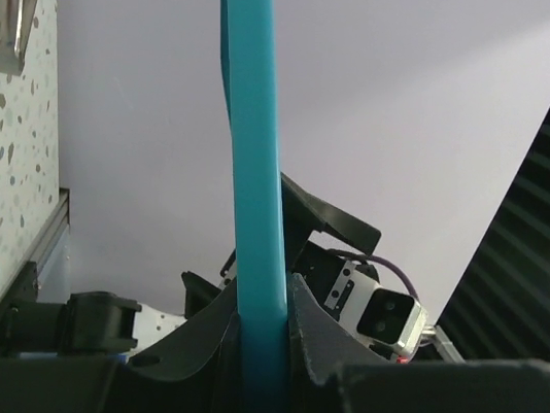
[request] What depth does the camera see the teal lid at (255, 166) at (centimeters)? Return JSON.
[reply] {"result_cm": 10.3}
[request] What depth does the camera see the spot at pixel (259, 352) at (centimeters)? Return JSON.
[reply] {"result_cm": 9.9}
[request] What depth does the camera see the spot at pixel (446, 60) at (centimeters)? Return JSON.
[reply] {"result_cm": 73.0}
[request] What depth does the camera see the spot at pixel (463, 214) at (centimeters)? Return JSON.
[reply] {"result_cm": 90.3}
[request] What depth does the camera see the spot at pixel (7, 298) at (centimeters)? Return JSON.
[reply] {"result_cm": 51.5}
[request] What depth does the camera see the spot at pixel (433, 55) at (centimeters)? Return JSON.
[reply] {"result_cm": 72.4}
